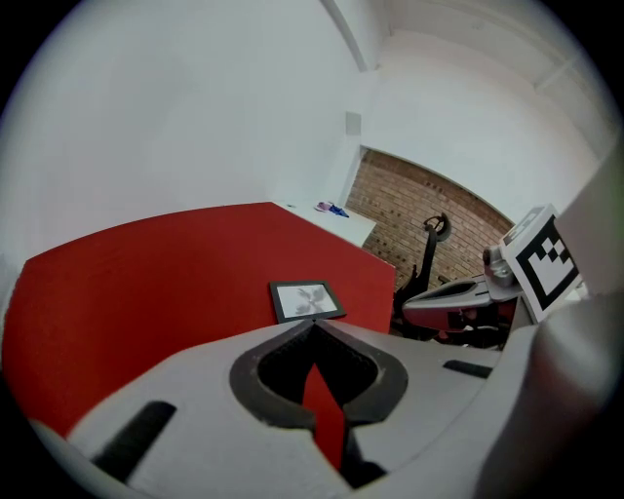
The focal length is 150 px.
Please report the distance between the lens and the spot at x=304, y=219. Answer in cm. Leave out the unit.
78.9
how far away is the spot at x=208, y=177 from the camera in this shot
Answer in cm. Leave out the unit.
49.9
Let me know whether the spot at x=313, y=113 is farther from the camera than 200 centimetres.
No.
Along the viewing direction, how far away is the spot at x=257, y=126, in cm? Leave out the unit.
54.9
